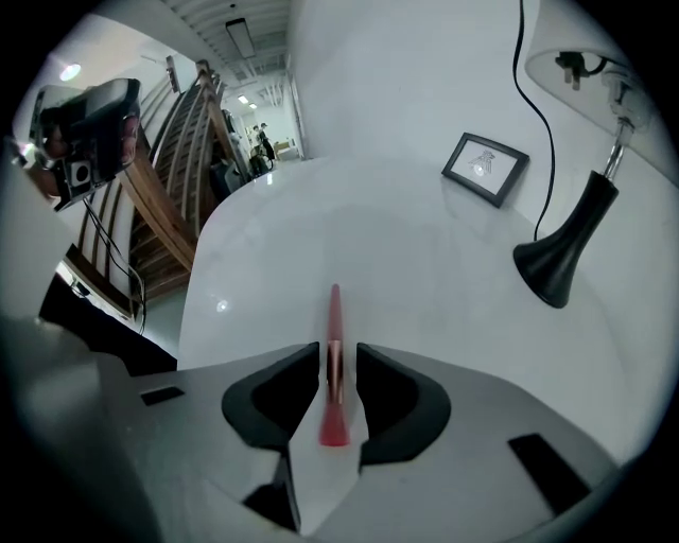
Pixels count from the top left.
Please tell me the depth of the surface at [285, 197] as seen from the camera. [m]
I'd estimate 0.307 m.
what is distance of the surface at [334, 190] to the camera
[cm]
It's about 30.0 cm away.
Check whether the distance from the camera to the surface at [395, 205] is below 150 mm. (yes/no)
no
